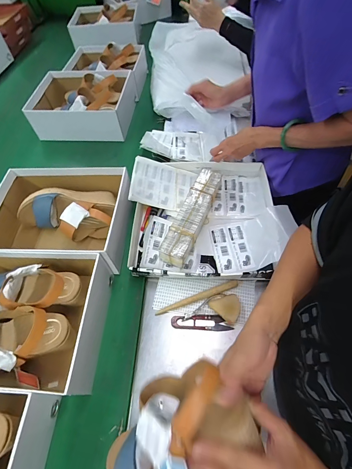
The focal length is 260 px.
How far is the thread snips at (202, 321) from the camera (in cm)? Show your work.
Opposite edges: (172, 327), (233, 327)
Physical span: about 12.0 cm
Span in the image = 233 - 172 = 61 px
Distance from the camera = focal length * physical span / span in the image = 260 * 12.0 / 61 = 51.1 cm
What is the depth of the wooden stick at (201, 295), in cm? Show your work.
Opposite edges: (155, 315), (238, 281)
Physical span: about 18.4 cm
Span in the image = sqrt((238 - 155)^2 + (315 - 281)^2) = 90 px
Distance from the camera = focal length * physical span / span in the image = 260 * 18.4 / 90 = 53.2 cm
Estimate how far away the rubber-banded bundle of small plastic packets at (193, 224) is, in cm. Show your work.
Opposite edges: (215, 171), (168, 264)
Physical span: about 24.9 cm
Span in the image = sqrt((215 - 168)^2 + (264 - 171)^2) = 104 px
Distance from the camera = focal length * physical span / span in the image = 260 * 24.9 / 104 = 62.2 cm
